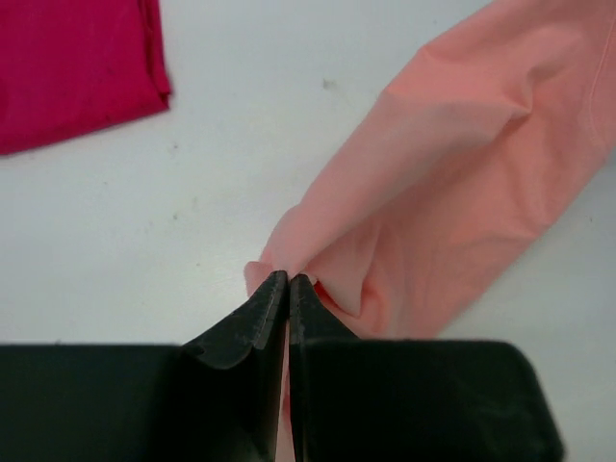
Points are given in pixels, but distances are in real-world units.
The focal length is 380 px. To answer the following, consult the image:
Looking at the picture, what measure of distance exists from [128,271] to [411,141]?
33.5 centimetres

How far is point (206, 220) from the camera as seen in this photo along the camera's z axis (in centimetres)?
42.0

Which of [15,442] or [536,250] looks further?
[536,250]

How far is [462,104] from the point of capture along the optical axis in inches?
10.56

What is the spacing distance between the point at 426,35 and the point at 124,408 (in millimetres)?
488

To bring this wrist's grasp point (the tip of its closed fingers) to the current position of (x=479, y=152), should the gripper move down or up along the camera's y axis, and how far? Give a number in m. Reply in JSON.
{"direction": "up", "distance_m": 0.084}

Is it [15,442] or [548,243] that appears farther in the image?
[548,243]

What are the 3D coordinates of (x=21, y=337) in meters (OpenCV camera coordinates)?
(-0.323, 0.115, 0.425)

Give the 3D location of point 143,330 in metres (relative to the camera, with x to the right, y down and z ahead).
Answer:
(-0.174, 0.102, 0.406)

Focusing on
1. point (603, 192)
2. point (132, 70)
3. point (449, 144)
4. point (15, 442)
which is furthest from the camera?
point (132, 70)

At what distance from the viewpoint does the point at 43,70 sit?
18.14 inches

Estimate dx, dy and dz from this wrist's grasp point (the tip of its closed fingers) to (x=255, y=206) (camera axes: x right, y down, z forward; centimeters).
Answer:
(-4.8, -5.0, 26.5)

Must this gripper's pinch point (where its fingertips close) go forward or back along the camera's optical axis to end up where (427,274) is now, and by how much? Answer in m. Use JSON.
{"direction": "forward", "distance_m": 0.166}

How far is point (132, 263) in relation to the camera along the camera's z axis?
0.423 m

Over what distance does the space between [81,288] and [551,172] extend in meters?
0.482

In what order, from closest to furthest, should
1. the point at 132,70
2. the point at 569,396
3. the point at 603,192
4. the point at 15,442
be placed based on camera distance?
1. the point at 15,442
2. the point at 569,396
3. the point at 603,192
4. the point at 132,70

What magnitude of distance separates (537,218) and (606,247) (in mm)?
117

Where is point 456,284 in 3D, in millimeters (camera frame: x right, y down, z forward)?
(130, 41, 321)

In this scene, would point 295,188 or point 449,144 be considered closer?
point 449,144

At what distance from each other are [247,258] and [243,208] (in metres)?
0.056

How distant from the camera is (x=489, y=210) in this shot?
307mm

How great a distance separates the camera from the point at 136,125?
455 millimetres

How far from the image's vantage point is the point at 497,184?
1.001 ft

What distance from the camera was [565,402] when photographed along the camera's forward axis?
33.8 cm

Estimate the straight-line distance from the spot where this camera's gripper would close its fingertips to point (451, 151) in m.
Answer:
0.182

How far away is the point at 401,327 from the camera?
315 mm
